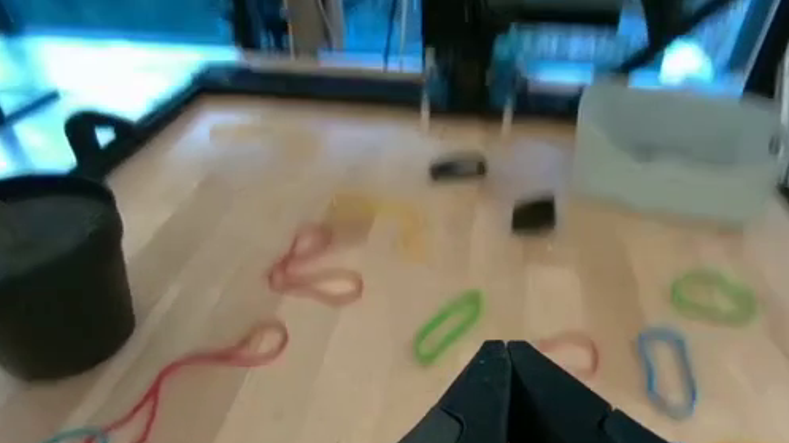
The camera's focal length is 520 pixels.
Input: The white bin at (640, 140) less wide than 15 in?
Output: yes
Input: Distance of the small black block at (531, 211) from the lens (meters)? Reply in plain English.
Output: The distance from the camera to the small black block at (531, 211) is 0.475 m.
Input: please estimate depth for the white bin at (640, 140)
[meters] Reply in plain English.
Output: Along the camera's viewing axis, the white bin at (640, 140) is 0.597 m out.
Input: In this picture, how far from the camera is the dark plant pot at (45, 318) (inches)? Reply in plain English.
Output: The distance between the lens and the dark plant pot at (45, 318) is 11.5 in.
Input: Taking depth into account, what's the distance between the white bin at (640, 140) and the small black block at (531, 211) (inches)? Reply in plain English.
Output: The small black block at (531, 211) lies at a distance from the white bin at (640, 140) of about 8.5 in.
